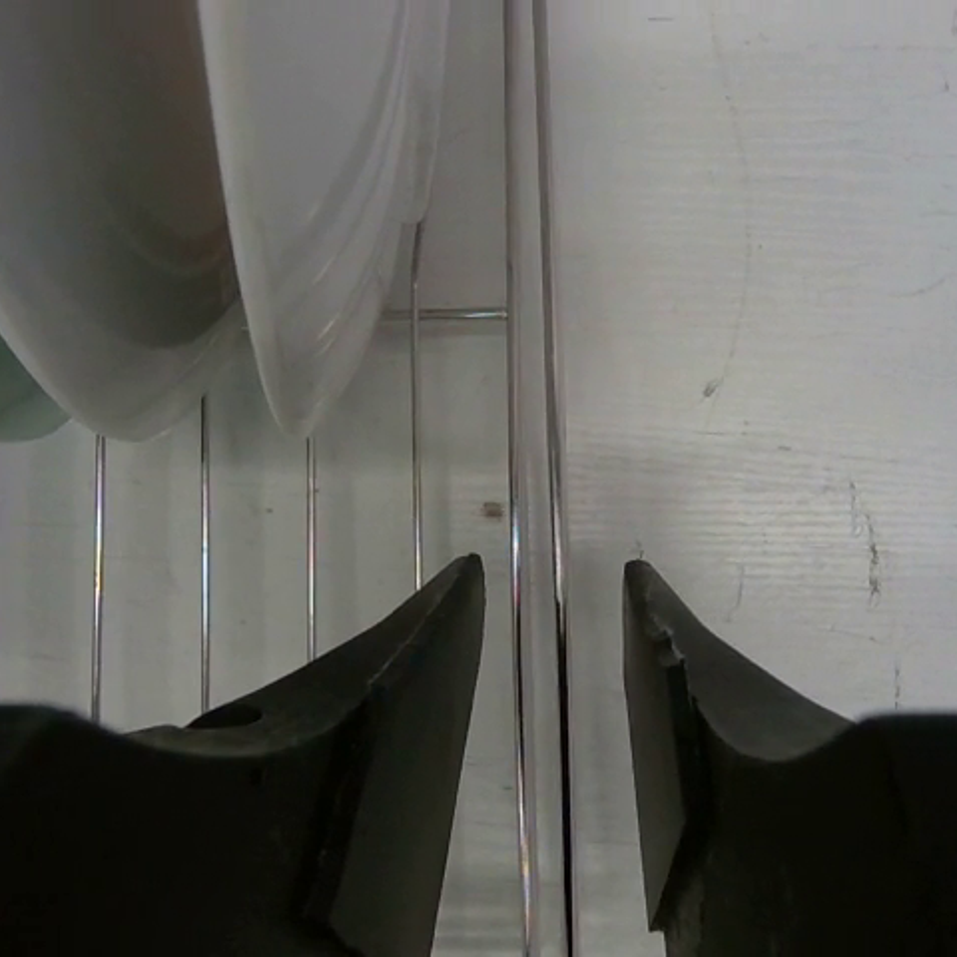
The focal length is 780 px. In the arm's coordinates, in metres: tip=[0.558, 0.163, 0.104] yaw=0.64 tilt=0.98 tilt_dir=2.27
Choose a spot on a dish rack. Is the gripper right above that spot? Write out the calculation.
Dish rack: pixel (102, 549)
Spot straight below the gripper: (588, 572)
Error right in the image ≈ -0.152 m
Error up in the image ≈ 0.006 m
Image right, in the arm's axes = (cos(yaw), sin(yaw)) = (cos(0.64), sin(0.64)) = (0.802, 0.597)
Image up, in the arm's axes = (-sin(yaw), cos(yaw)) = (-0.597, 0.802)
Move = error right × image right + error up × image up = -0.152 × (0.802, 0.597) + 0.006 × (-0.597, 0.802) = (-0.125, -0.086) m
New position = tip + move = (0.558, 0.163) + (-0.125, -0.086) = (0.433, 0.077) m
Length of the move = √((-0.125)² + (-0.086)²) = 0.152 m
Lined up (within 0.02 m)? 0.152 ≥ 0.02, so no
